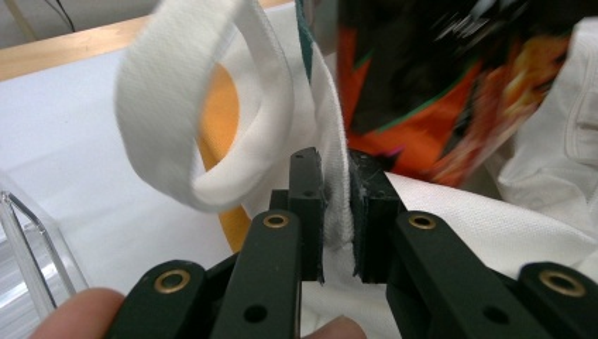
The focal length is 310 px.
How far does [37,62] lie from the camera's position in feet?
1.029

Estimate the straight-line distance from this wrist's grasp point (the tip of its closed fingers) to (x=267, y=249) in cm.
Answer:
5.2

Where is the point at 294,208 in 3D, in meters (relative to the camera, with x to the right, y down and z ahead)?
(-0.001, 0.010, 0.080)

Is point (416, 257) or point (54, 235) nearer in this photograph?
point (416, 257)

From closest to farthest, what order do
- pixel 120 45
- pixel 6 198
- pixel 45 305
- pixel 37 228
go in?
pixel 6 198, pixel 45 305, pixel 37 228, pixel 120 45

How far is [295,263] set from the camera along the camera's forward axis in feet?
0.199

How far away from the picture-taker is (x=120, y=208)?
7.94 inches

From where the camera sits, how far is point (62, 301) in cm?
16.5

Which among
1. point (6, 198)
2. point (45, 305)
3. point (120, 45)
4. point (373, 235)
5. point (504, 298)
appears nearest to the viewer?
point (504, 298)

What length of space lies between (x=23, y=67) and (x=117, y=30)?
105 mm

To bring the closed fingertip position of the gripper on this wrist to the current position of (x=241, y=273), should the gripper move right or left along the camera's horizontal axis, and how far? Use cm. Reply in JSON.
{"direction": "left", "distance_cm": 2.1}

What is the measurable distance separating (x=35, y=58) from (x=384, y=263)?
40.5 centimetres

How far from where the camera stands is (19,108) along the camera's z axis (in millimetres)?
249

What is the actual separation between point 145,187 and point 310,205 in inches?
6.82

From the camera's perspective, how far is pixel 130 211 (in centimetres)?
20.1

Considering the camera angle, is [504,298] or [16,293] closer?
[504,298]

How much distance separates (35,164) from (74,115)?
53 mm

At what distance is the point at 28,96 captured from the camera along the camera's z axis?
0.845 ft

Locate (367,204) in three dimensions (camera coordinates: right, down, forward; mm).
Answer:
(18, 9, 79)

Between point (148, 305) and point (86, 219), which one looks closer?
point (148, 305)

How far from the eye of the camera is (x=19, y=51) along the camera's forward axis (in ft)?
1.056

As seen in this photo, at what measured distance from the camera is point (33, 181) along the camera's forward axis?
20.8 cm

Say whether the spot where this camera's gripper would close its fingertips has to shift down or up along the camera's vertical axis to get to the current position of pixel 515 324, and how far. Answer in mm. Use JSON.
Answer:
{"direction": "down", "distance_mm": 22}

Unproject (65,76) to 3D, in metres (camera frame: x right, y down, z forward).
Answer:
(-0.213, -0.085, 0.278)

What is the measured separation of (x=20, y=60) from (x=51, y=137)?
153mm

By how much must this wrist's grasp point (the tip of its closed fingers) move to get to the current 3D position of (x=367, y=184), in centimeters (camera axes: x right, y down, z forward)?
(0.9, 0.2, -2.7)
